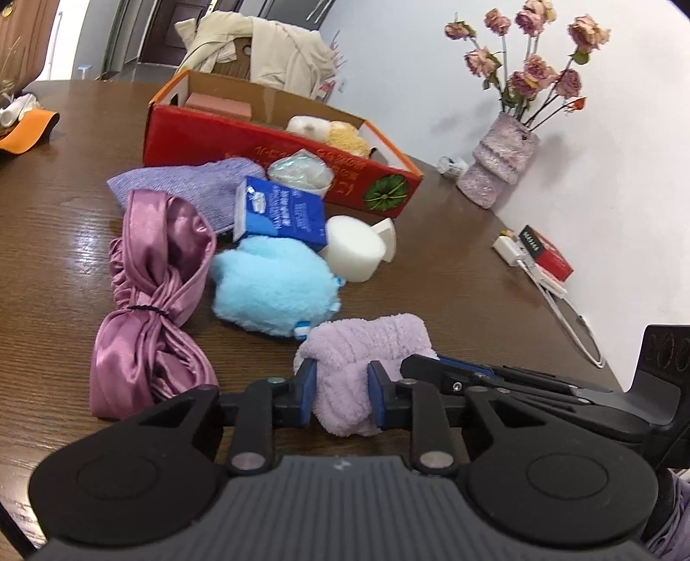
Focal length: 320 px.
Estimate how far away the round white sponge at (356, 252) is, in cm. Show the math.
Real size ≈ 5.2 cm
Edges: (326, 235), (378, 265)
Apparent size = √((378 - 326)² + (265 - 235)²) = 60 px
Depth = focal length · real size / apparent size = 320 · 5.2 / 60 = 27.7 cm
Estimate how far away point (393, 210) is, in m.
0.400
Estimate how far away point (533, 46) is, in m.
0.606
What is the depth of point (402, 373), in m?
0.155
